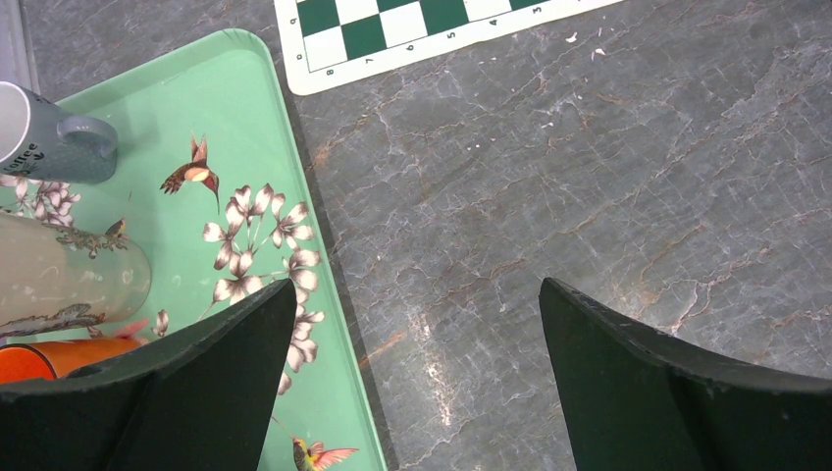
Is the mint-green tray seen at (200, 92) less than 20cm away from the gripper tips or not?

No

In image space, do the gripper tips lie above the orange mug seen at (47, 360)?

Yes

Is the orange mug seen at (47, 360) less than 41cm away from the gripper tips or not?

Yes

